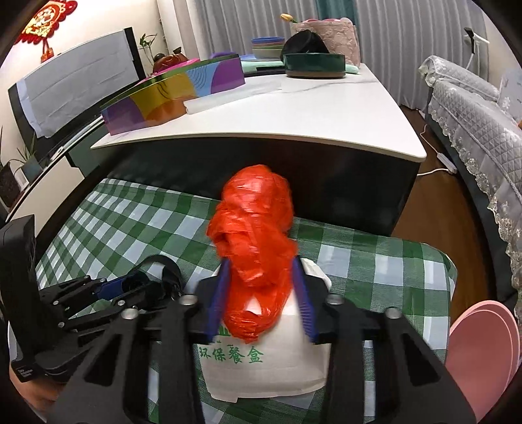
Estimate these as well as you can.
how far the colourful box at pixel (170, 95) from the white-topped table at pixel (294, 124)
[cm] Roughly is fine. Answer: approx 19 cm
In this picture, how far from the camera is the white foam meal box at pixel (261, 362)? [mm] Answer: 98 mm, roughly.
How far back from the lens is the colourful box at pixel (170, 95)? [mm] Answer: About 226 mm.
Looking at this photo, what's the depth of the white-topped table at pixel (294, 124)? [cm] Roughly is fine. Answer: It's roughly 16 cm from the lens.
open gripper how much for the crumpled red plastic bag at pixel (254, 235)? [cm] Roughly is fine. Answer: About 5 cm across.
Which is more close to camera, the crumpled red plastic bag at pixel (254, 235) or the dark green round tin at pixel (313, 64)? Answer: The crumpled red plastic bag sits closer.
